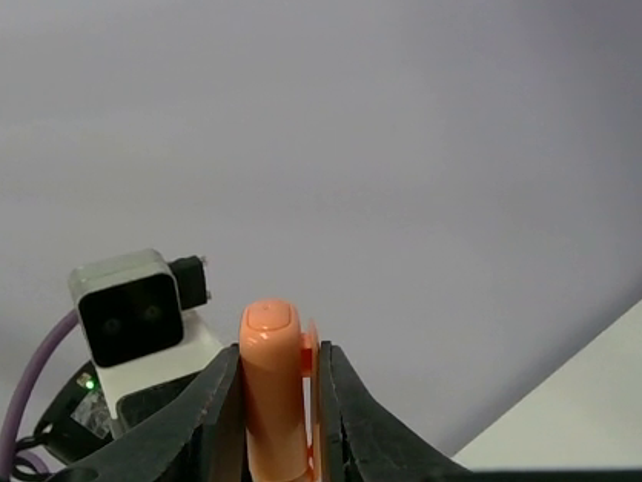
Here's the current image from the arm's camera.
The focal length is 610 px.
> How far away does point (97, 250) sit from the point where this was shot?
68.5 centimetres.
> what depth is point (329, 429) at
9.6 centimetres.
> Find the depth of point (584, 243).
76.3 centimetres.
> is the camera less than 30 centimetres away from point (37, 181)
No.
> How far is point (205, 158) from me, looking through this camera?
68.6 centimetres.
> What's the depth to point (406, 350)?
76.4 centimetres.
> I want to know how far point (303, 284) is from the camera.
73.0 centimetres.
